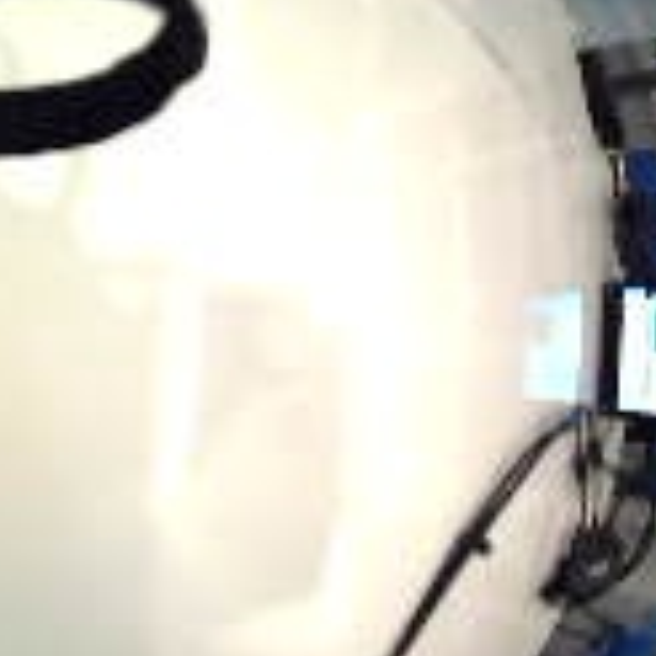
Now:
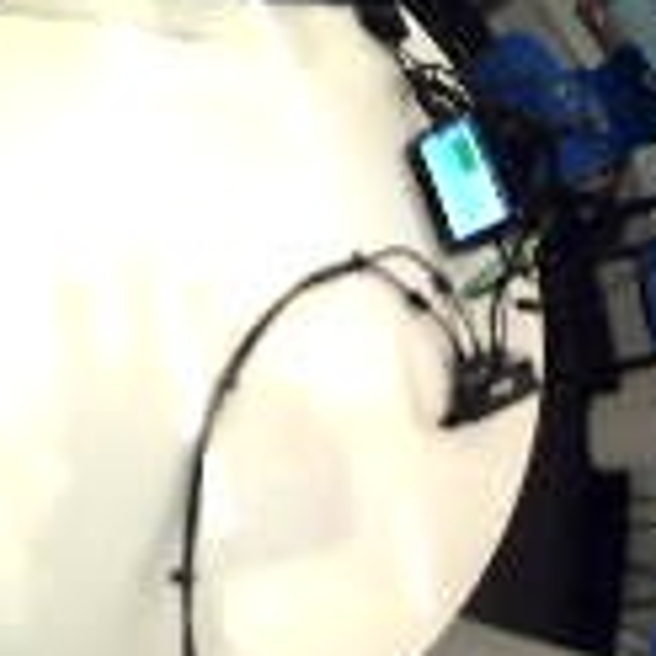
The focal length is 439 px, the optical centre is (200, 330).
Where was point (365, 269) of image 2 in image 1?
[567, 432]
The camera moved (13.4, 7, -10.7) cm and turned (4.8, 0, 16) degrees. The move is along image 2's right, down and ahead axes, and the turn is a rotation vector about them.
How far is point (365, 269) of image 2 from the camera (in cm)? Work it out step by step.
In image 1: (567, 432)
Lens distortion: too large to triangulate
Depth by eye ≈ 34.9 cm
